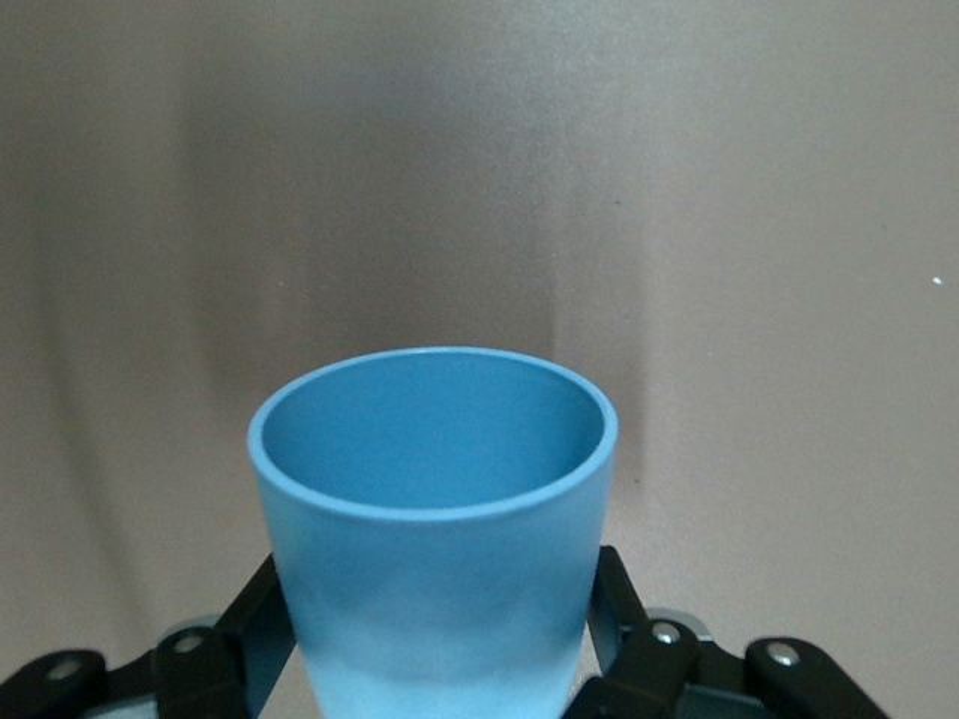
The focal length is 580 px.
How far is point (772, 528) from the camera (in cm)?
18.8
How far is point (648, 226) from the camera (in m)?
0.188
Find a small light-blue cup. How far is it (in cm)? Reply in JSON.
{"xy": [435, 478], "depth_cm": 16.7}
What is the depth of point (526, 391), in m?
0.157
